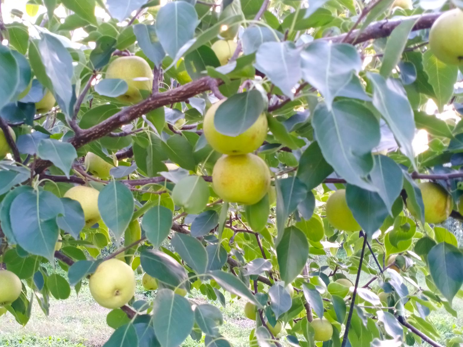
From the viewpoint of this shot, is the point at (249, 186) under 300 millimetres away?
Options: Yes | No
No

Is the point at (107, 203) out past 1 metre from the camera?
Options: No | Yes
No

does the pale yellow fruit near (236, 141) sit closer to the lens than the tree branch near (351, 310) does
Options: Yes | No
Yes

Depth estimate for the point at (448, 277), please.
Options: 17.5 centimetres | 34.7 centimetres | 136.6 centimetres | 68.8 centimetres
68.8 centimetres

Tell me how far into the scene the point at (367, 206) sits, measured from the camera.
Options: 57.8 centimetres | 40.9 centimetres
57.8 centimetres

